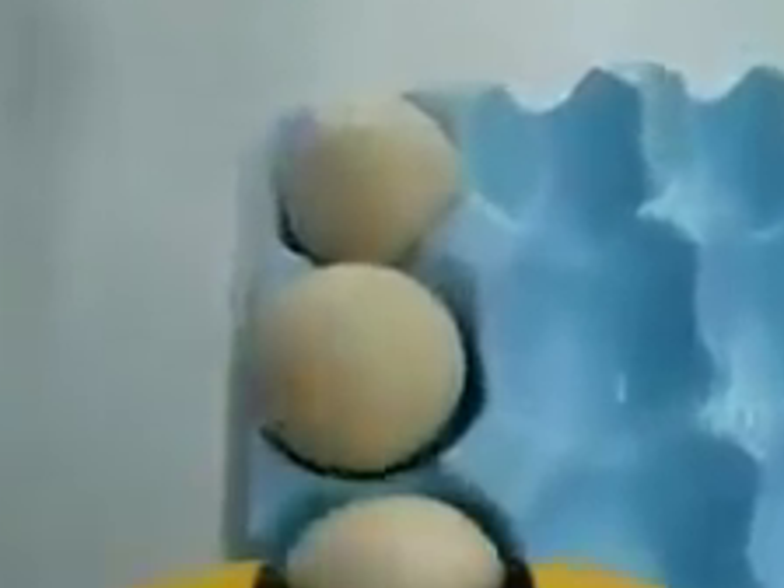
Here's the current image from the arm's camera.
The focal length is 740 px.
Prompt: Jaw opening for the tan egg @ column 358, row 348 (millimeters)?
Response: 38 millimeters

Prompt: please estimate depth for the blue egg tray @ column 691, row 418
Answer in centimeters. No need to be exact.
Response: 13 centimeters.

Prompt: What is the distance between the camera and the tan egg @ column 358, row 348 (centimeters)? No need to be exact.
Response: Roughly 13 centimeters.

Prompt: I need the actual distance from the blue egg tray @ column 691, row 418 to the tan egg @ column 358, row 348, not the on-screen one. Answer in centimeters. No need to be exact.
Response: I'd say 6 centimeters.

